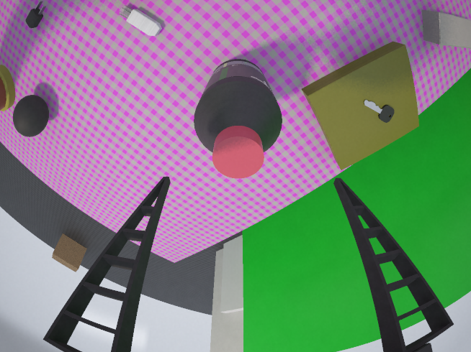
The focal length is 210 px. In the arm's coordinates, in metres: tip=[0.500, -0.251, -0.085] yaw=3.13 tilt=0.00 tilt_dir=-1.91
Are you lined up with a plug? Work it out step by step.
Plug: at (140, 20)
Spot straight below the gripper: (252, 164)
Gap right in the image ≈ -0.114 m
Gap up in the image ≈ 0.092 m
Image right, in the arm's axes = (cos(yaw), sin(yaw)) = (cos(3.13), sin(3.13)) = (-1.000, 0.012)
Image up, in the arm's axes = (-sin(yaw), cos(yaw)) = (-0.012, -1.000)
Move = gap right × image right + gap up × image up = -0.114 × (-1.000, 0.012) + 0.092 × (-0.012, -1.000) = (0.113, -0.093) m
New position = tip + move = (0.500, -0.251) + (0.113, -0.093) = (0.613, -0.344) m
Distance to move = √(0.113² + (-0.093)²) = 0.146 m
Lined up (within 0.02 m)? 0.146 ≥ 0.02, so no
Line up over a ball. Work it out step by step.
Ball: at (30, 115)
Spot straight below the gripper: (252, 164)
Gap right in the image ≈ -0.304 m
Gap up in the image ≈ 0.011 m
Image right, in the arm's axes = (cos(yaw), sin(yaw)) = (cos(3.13), sin(3.13)) = (-1.000, 0.012)
Image up, in the arm's axes = (-sin(yaw), cos(yaw)) = (-0.012, -1.000)
Move = gap right × image right + gap up × image up = -0.304 × (-1.000, 0.012) + 0.011 × (-0.012, -1.000) = (0.304, -0.015) m
New position = tip + move = (0.500, -0.251) + (0.304, -0.015) = (0.804, -0.266) m
Distance to move = √(0.304² + (-0.015)²) = 0.304 m
Lined up to begin with (within 0.02 m)? 0.304 ≥ 0.02, so no
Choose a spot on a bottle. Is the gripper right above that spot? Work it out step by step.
Bottle: at (237, 115)
Spot straight below the gripper: (252, 164)
Gap right in the image ≈ -0.009 m
Gap up in the image ≈ 0.021 m
Image right, in the arm's axes = (cos(yaw), sin(yaw)) = (cos(3.13), sin(3.13)) = (-1.000, 0.012)
Image up, in the arm's axes = (-sin(yaw), cos(yaw)) = (-0.012, -1.000)
Move = gap right × image right + gap up × image up = -0.009 × (-1.000, 0.012) + 0.021 × (-0.012, -1.000) = (0.009, -0.021) m
New position = tip + move = (0.500, -0.251) + (0.009, -0.021) = (0.509, -0.272) m
Distance to move = √(0.009² + (-0.021)²) = 0.023 m
Lined up (within 0.02 m)? 0.023 ≥ 0.02, so no
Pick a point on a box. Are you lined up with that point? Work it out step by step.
Box: at (348, 110)
Spot straight below the gripper: (252, 164)
Gap right in the image ≈ 0.125 m
Gap up in the image ≈ -0.009 m, after correcting for the viewing angle (in raw pixels, the point is above the landing spot)
Image right, in the arm's axes = (cos(yaw), sin(yaw)) = (cos(3.13), sin(3.13)) = (-1.000, 0.012)
Image up, in the arm's axes = (-sin(yaw), cos(yaw)) = (-0.012, -1.000)
Move = gap right × image right + gap up × image up = 0.125 × (-1.000, 0.012) + (-0.009) × (-0.012, -1.000) = (-0.125, 0.010) m
New position = tip + move = (0.500, -0.251) + (-0.125, 0.010) = (0.375, -0.241) m
Distance to move = √((-0.125)² + 0.010²) = 0.125 m
Lined up (within 0.02 m)? 0.125 ≥ 0.02, so no
